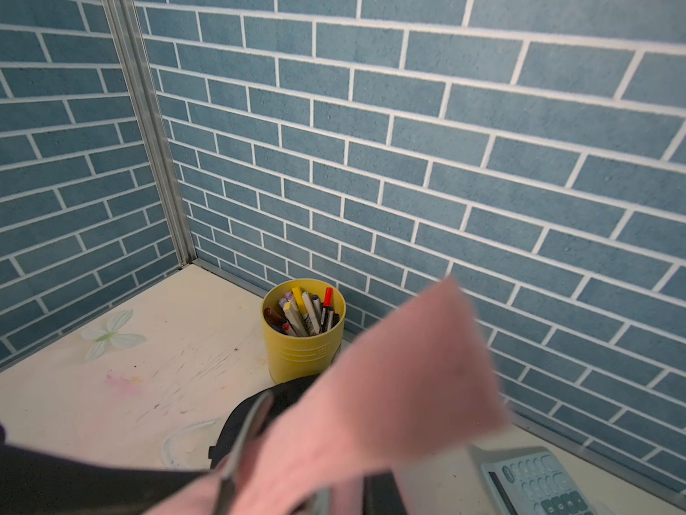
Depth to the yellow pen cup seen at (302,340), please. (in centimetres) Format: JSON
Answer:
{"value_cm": 36.0}
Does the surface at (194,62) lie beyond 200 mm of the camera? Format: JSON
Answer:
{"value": true}
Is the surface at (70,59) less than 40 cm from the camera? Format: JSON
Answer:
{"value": false}
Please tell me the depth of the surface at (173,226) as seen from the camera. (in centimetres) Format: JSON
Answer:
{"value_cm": 70.5}
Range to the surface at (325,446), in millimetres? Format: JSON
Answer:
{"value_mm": 71}
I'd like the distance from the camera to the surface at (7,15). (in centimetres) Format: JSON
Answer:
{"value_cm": 42.8}
